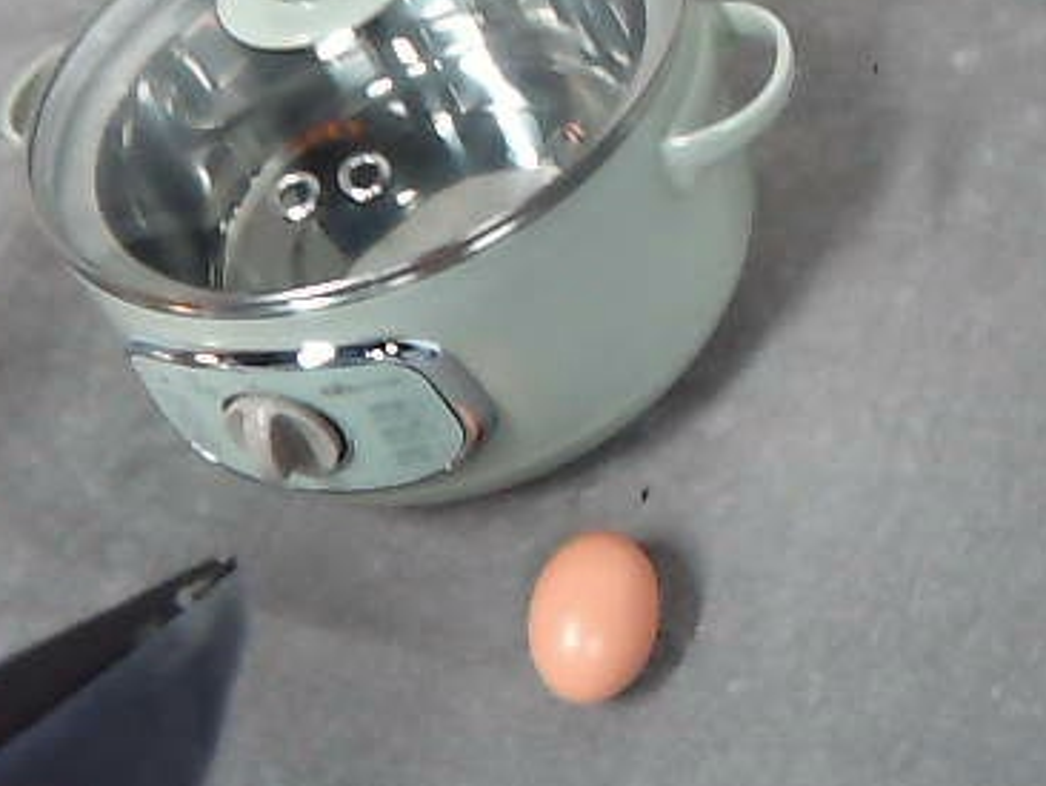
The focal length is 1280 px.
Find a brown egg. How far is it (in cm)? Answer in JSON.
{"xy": [595, 604], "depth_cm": 41.4}
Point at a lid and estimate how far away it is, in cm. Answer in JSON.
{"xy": [372, 64], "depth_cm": 51.0}
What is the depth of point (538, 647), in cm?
41.4
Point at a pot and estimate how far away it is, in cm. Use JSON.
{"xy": [392, 175], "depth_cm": 53.6}
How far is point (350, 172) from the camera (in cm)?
52.8
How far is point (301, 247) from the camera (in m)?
0.523
